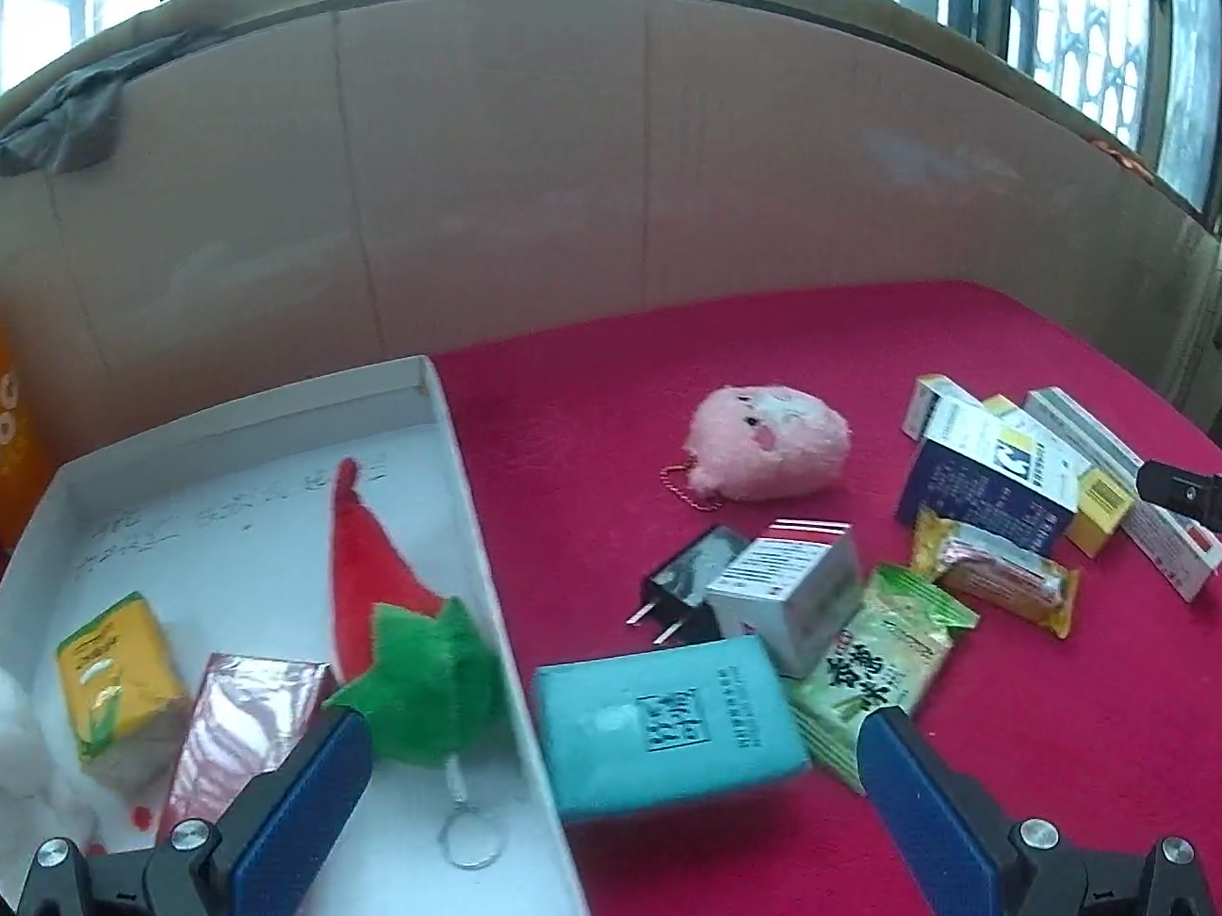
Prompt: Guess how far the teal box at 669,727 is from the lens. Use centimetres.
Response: approximately 16 centimetres

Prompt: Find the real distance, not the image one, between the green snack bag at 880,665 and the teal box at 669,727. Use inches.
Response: approximately 3 inches

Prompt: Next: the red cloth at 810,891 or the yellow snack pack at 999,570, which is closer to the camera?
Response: the red cloth

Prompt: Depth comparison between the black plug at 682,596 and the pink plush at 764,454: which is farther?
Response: the pink plush

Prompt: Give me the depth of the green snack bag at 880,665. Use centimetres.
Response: approximately 19 centimetres

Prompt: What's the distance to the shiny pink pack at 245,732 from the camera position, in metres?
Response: approximately 0.15 metres

